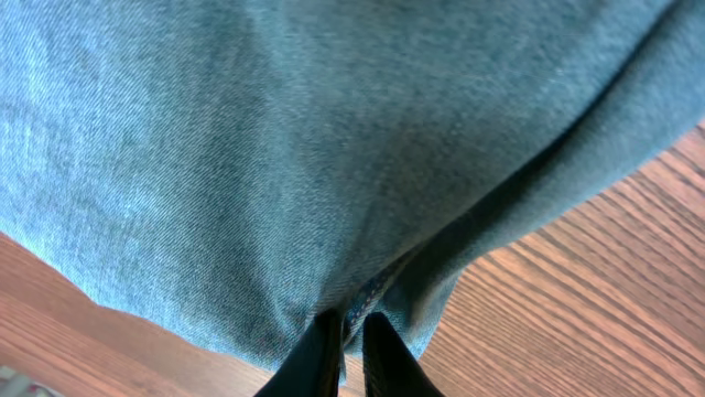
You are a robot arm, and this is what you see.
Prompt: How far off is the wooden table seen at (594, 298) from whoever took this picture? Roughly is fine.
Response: ~157 millimeters

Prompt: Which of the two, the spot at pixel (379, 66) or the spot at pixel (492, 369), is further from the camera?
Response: the spot at pixel (492, 369)

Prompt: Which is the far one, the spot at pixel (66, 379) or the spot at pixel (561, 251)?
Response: the spot at pixel (66, 379)

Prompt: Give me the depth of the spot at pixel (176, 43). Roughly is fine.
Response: ~123 millimeters

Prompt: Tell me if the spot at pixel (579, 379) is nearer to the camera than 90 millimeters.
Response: no

